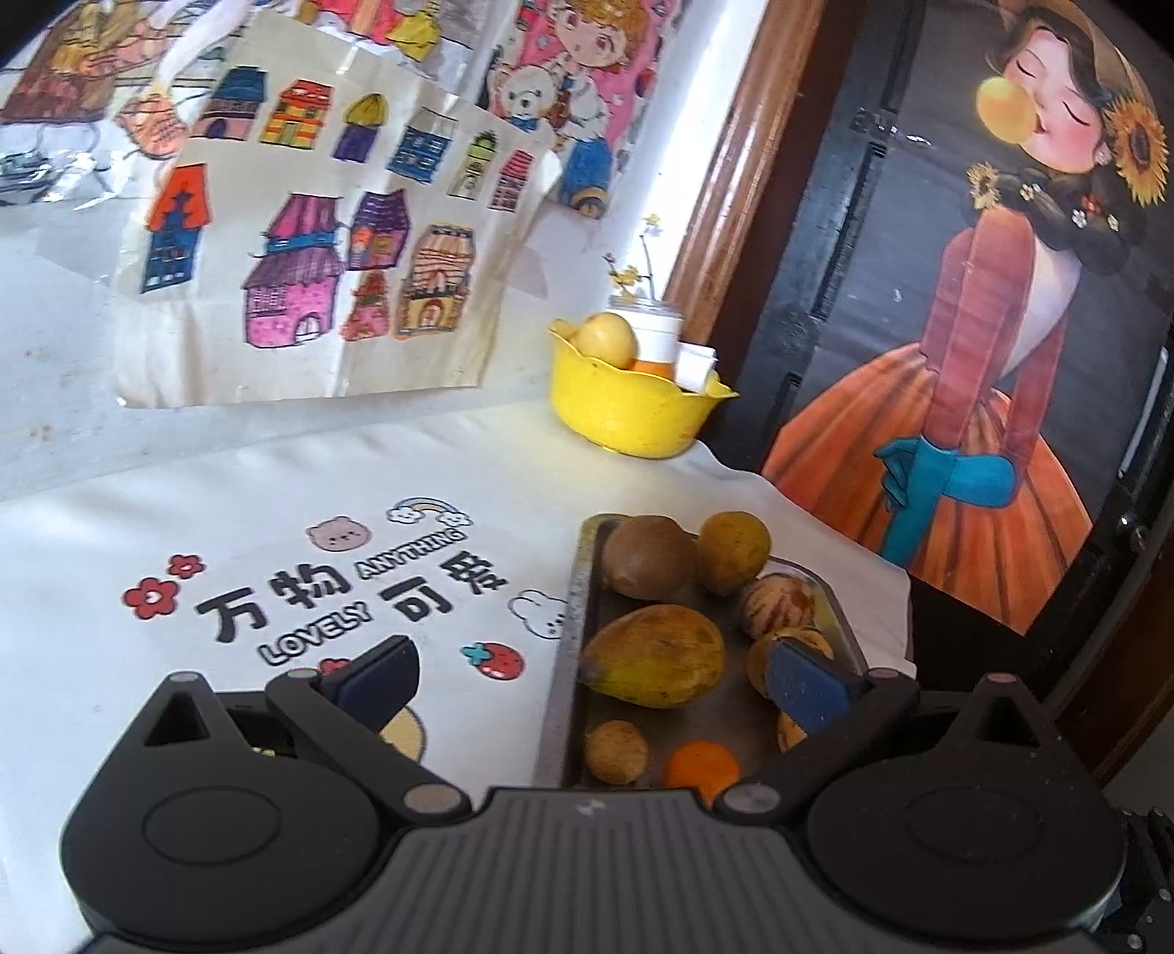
Give me the width of the yellow-green fruit at x=658, y=657, please.
=> approx. 0.065 m
Estimate the pale yellow fruit at x=605, y=336's real width, not how big it looks in the image.
=> approx. 0.058 m
Which is closer to where the photo was taken from, the yellow bowl at x=633, y=412 or the metal tray at x=735, y=717?
=> the metal tray
Which of the pale yellow fruit at x=605, y=336 and the small orange fruit at x=703, y=766 is at the front, depth-wise?
=> the small orange fruit
